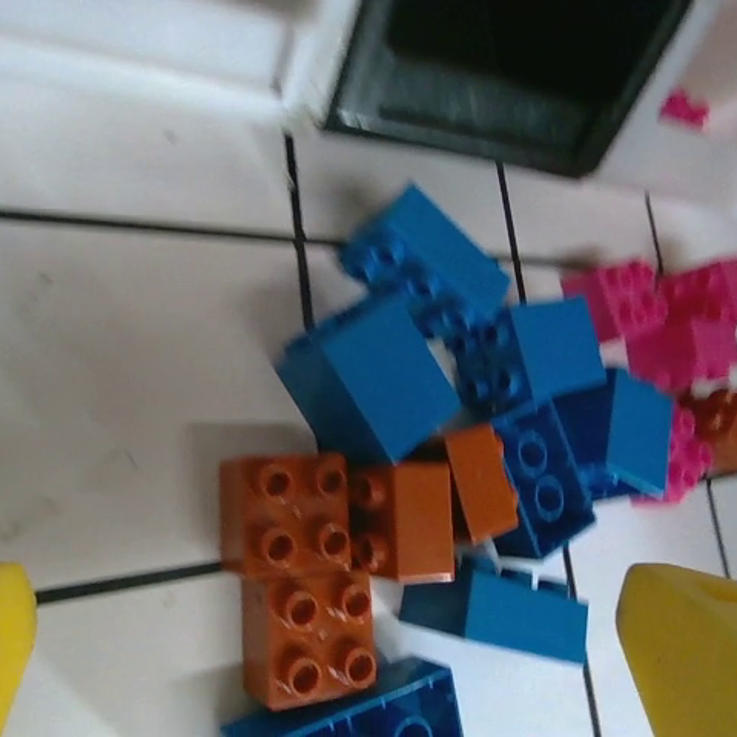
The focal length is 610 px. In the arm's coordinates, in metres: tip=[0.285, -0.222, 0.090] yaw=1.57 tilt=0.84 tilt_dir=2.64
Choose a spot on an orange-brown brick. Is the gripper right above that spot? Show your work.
Orange-brown brick: pixel (309, 651)
Going straight down, the gripper lands at: (175, 563)
Offset right in the picture ≈ 0.030 m
Offset up in the picture ≈ -0.022 m
Picture right, in the arm's axes = (cos(yaw), sin(yaw)) = (cos(1.57), sin(1.57)) = (0.001, 1.000)
Picture up, in the arm's axes = (-sin(yaw), cos(yaw)) = (-1.000, 0.001)
Move = offset right × picture right + offset up × picture up = 0.030 × (0.001, 1.000) + (-0.022) × (-1.000, 0.001) = (0.022, 0.030) m
New position = tip + move = (0.285, -0.222) + (0.022, 0.030) = (0.307, -0.192) m
Distance to move = √(0.022² + 0.030²) = 0.037 m
Lined up (within 0.02 m)? 0.037 ≥ 0.02, so no
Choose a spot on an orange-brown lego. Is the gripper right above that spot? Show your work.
Orange-brown lego: pixel (401, 502)
Going straight down, the gripper lands at: (175, 563)
Offset right in the picture ≈ 0.052 m
Offset up in the picture ≈ 0.016 m
Picture right, in the arm's axes = (cos(yaw), sin(yaw)) = (cos(1.57), sin(1.57)) = (0.001, 1.000)
Picture up, in the arm's axes = (-sin(yaw), cos(yaw)) = (-1.000, 0.001)
Move = offset right × picture right + offset up × picture up = 0.052 × (0.001, 1.000) + 0.016 × (-1.000, 0.001) = (-0.016, 0.052) m
New position = tip + move = (0.285, -0.222) + (-0.016, 0.052) = (0.269, -0.170) m
Distance to move = √((-0.016)² + 0.052²) = 0.054 m
Lined up (within 0.02 m)? 0.054 ≥ 0.02, so no
